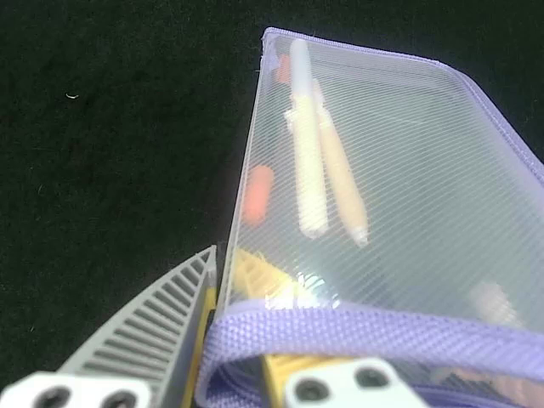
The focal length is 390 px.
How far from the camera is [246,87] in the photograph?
0.785ft

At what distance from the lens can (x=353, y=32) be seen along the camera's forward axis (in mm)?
257

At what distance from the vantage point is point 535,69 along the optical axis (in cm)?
27.0

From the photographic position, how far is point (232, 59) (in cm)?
24.3

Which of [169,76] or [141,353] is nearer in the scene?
[141,353]

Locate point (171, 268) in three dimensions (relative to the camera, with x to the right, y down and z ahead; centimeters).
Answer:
(-5.2, 3.9, 22.0)

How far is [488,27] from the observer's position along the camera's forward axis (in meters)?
0.27

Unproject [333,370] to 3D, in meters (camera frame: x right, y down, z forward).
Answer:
(0.012, 0.028, 0.065)

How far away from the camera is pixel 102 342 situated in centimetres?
7.5

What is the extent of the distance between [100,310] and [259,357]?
166 millimetres

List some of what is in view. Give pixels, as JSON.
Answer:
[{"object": "pouch", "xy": [399, 195]}]

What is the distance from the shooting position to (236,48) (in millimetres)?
244

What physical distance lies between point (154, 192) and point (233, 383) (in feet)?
0.52

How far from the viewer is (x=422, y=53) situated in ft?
0.86

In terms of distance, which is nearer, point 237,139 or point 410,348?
point 410,348

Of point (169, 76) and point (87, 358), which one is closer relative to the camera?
point (87, 358)

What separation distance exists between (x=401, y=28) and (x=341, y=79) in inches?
3.32

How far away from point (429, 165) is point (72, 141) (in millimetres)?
196
